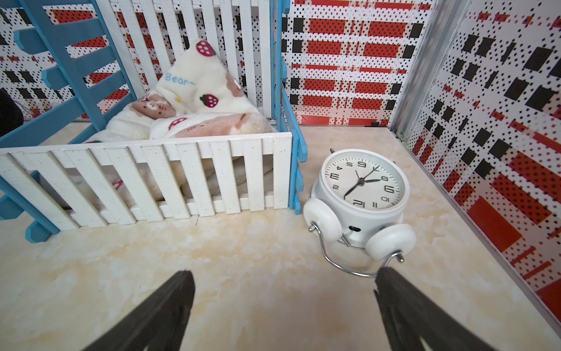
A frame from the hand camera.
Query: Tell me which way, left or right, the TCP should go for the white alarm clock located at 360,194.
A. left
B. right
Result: B
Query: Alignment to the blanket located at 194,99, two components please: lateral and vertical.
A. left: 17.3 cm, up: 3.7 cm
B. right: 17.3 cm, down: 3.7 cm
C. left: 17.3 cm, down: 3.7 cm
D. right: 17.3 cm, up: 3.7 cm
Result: A
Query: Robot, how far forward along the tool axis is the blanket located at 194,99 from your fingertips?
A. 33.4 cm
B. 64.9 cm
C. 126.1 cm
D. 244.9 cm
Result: A
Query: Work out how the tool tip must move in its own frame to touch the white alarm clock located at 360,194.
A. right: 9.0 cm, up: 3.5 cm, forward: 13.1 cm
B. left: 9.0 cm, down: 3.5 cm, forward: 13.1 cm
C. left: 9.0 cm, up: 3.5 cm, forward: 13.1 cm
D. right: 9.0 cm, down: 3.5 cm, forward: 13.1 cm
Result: D
